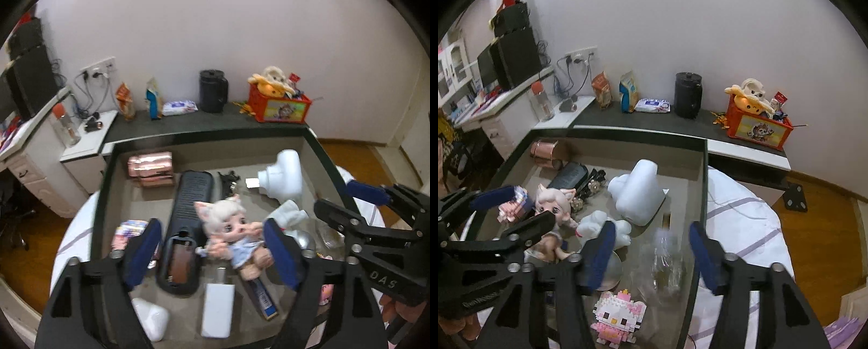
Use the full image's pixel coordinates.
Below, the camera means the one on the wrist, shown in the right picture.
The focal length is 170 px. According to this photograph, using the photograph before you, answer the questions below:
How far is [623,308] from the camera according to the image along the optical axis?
106 millimetres

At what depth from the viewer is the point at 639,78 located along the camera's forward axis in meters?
0.873

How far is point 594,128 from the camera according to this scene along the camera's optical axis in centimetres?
21.3

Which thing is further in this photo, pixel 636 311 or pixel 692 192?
pixel 692 192

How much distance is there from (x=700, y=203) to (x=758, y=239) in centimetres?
9.2

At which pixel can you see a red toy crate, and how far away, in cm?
(757, 129), 68.5 cm

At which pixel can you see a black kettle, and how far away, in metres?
(688, 96), 0.754 metres

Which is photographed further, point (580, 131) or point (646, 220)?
point (580, 131)

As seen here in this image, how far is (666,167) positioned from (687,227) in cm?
8.5

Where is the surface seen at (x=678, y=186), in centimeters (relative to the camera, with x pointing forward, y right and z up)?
(21.6, 3.2, -1.5)

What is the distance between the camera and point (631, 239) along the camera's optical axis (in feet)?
0.567

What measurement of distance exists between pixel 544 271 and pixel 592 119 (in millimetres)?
948

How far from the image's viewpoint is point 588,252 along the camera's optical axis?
79 millimetres

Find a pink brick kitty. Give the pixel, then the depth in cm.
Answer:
(619, 322), 9.7 cm

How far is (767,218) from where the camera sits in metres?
0.181

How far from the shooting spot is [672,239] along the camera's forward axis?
0.171 m

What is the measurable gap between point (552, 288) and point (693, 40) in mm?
963

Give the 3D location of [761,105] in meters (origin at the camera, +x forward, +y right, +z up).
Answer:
(0.564, 0.455, 0.298)

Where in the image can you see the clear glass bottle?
(665,255)

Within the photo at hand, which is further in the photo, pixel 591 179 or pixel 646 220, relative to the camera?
pixel 591 179

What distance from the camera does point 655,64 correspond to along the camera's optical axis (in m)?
0.792
